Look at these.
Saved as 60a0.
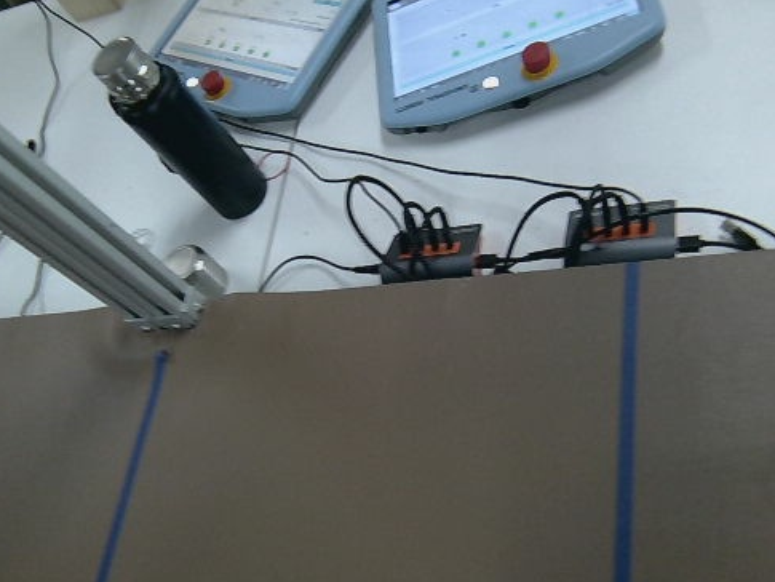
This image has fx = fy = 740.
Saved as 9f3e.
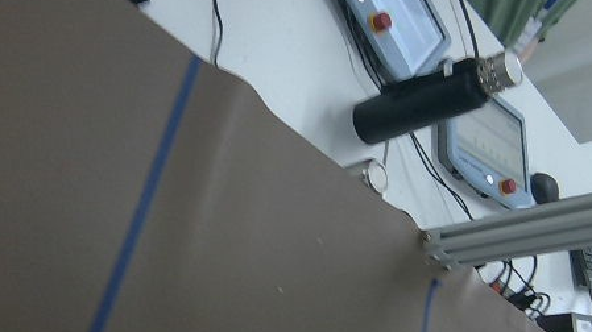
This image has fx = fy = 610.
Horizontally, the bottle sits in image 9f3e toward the right.
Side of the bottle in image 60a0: left.
